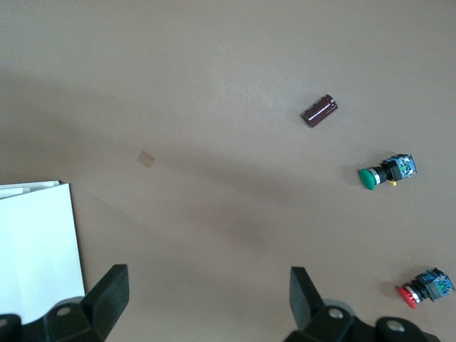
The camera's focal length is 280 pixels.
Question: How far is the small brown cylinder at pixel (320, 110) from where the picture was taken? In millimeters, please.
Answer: 444 mm

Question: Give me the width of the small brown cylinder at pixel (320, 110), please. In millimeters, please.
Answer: 30 mm

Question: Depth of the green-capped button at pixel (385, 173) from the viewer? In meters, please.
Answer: 0.449 m

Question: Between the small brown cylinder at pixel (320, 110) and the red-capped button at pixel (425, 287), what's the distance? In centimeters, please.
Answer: 35.7 cm

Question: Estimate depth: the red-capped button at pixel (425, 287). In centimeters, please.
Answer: 47.2 cm

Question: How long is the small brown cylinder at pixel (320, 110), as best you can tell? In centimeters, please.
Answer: 5.6 cm

